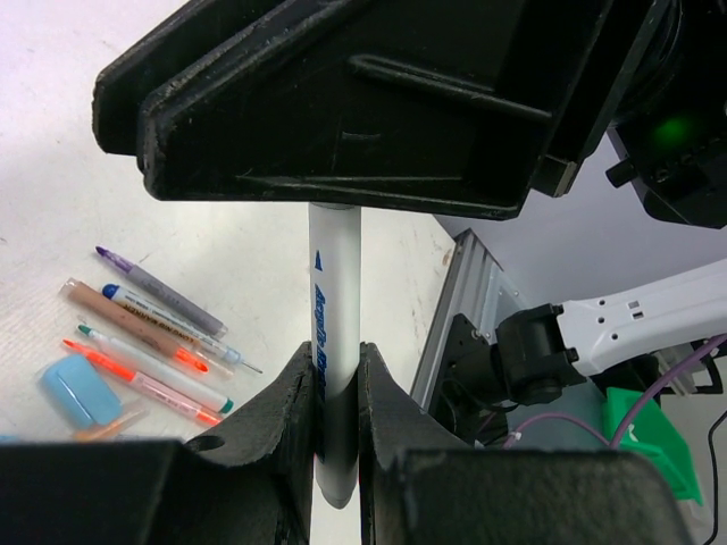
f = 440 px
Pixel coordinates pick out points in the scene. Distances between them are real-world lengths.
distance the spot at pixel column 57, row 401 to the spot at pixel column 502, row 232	0.640 meters
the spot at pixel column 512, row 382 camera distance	0.442 meters
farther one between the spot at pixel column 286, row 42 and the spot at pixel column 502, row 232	the spot at pixel column 502, row 232
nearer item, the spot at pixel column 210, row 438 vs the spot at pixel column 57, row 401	the spot at pixel column 210, row 438
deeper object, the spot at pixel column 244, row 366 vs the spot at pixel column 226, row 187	the spot at pixel column 244, row 366
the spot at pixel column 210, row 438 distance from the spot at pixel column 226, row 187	0.042 meters
